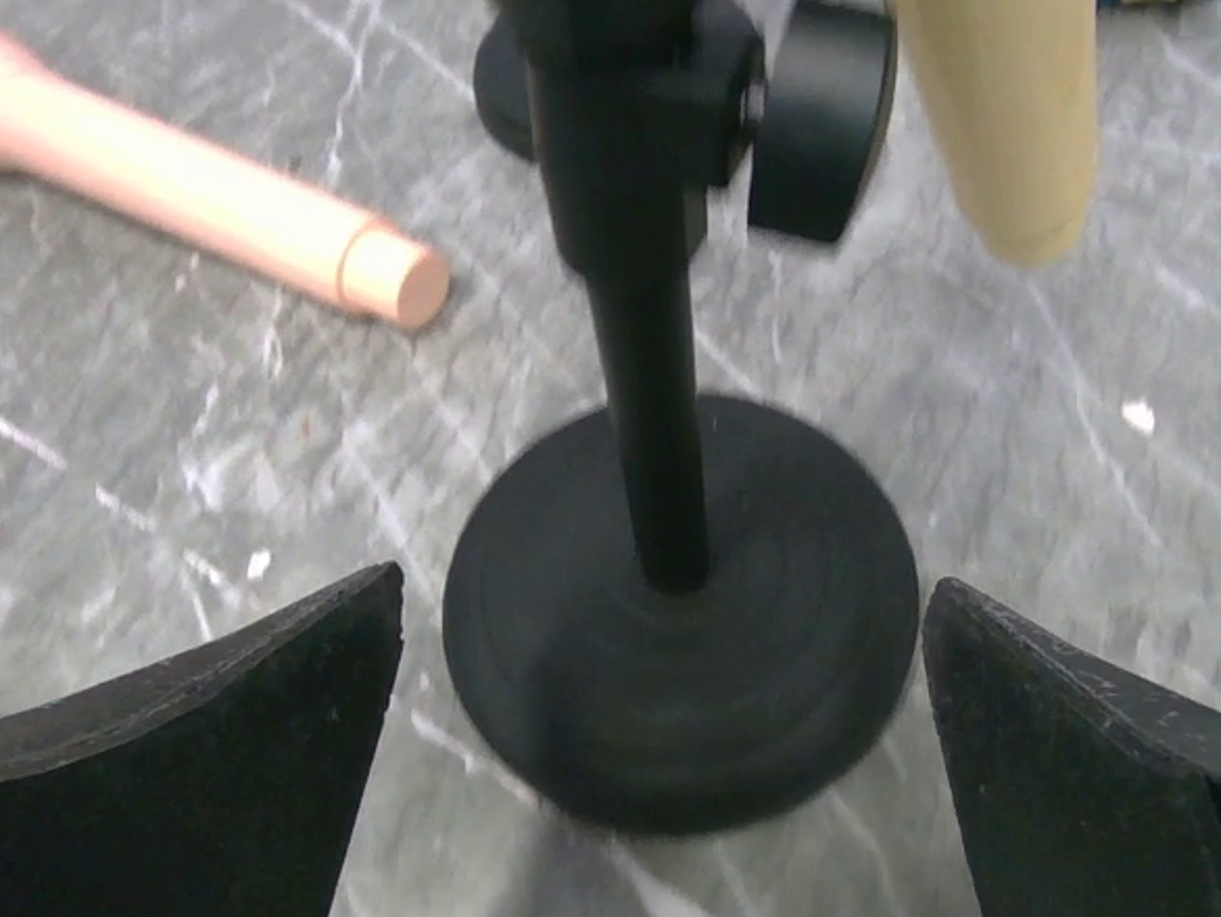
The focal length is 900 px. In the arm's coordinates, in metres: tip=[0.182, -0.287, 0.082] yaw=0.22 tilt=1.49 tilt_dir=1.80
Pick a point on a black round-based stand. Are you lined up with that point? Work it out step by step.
Black round-based stand: pixel (677, 707)
Spot straight below the gripper: (684, 716)
Offset right in the image ~ -0.002 m
Offset up in the image ~ 0.002 m
Image right, in the arm's axes = (cos(yaw), sin(yaw)) = (cos(0.22), sin(0.22)) = (0.976, 0.218)
Image up, in the arm's axes = (-sin(yaw), cos(yaw)) = (-0.218, 0.976)
Move = offset right * image right + offset up * image up = -0.002 * (0.976, 0.218) + 0.002 * (-0.218, 0.976) = (-0.002, 0.002) m
New position = tip + move = (0.182, -0.287) + (-0.002, 0.002) = (0.180, -0.285) m
Length of the move = sqrt((-0.002)**2 + 0.002**2) = 0.003 m
Lined up (within 0.02 m)? 0.003 < 0.02, so yes
